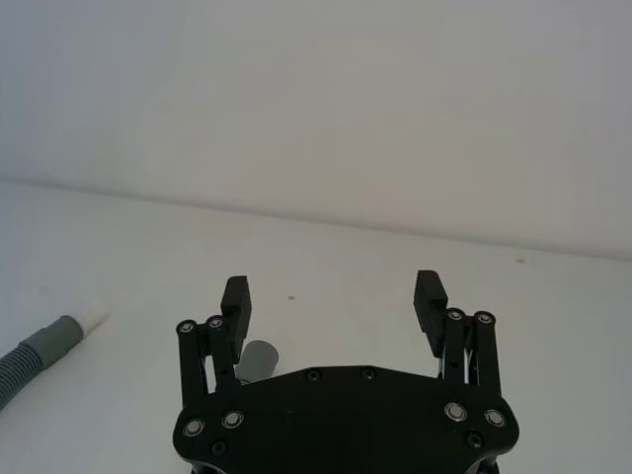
the spot at (516,233) vs the spot at (27,415), which is further away
[1] the spot at (516,233)
[2] the spot at (27,415)
Answer: 1
the spot at (187,439) vs the spot at (575,330), which is further away
[1] the spot at (187,439)
[2] the spot at (575,330)
Answer: 2
the spot at (611,349) vs the spot at (28,443), which is further away
[1] the spot at (28,443)
[2] the spot at (611,349)
Answer: 2
From the camera, how far is the spot at (19,408)?
[1] 6.1 inches
[2] 3.2 inches
[3] 11.5 inches
Answer: 3
Distance between the spot at (19,408) and the spot at (27,415) please
Answer: 0.5 inches.
Next, the distance between the spot at (611,349) and the spot at (28,443).
[1] 68.9 inches
[2] 17.9 inches
[3] 35.1 inches
Answer: 2
